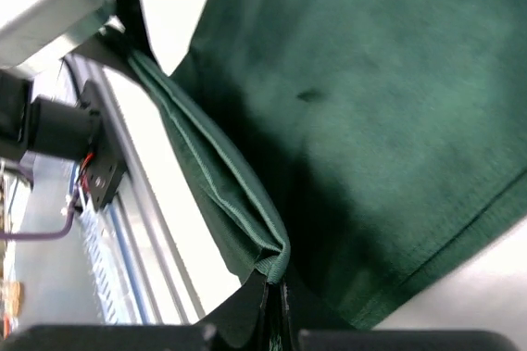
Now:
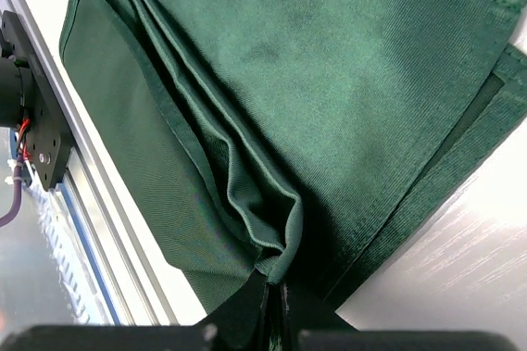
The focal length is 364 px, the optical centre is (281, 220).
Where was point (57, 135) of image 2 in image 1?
[114, 162]
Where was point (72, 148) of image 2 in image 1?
[124, 174]
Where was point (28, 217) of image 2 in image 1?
[74, 241]
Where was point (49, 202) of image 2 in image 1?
[96, 222]
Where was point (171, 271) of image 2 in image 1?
[199, 258]
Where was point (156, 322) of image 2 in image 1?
[180, 310]
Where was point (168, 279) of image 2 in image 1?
[195, 266]
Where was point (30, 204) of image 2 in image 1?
[78, 230]
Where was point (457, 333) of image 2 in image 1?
on the gripper
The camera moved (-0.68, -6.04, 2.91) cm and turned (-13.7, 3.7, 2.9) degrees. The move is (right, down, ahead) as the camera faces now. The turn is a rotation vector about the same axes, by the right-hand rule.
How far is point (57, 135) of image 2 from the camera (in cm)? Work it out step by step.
Same point in image 1: (114, 162)
Lens distortion: small
Corrected for the turn = (114, 162) rotated by (13.7, -3.7, -2.9) degrees = (66, 74)
Shift in y = 74 − 135 = -61 px
Pixels from centre = 74 − 220 = -146 px
Depth = (focal length × move down − pixels from centre × move ahead) / shift = (364 × (-6.04) − (-146) × 2.91) / (-61) = (-2198.56 − (-424.86)) / (-61) = -1773.7 / (-61) = 29.1 cm
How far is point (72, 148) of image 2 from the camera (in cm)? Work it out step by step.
Same point in image 1: (124, 174)
Lens distortion: small
Corrected for the turn = (124, 174) rotated by (13.7, -3.7, -2.9) degrees = (80, 88)
Shift in y = 88 − 148 = -60 px
Pixels from centre = 88 − 220 = -132 px
Depth = (focal length × move down − pixels from centre × move ahead) / shift = (364 × (-6.04) − (-132) × 2.91) / (-60) = (-2198.56 − (-384.12)) / (-60) = -1814.44 / (-60) = 30.2 cm
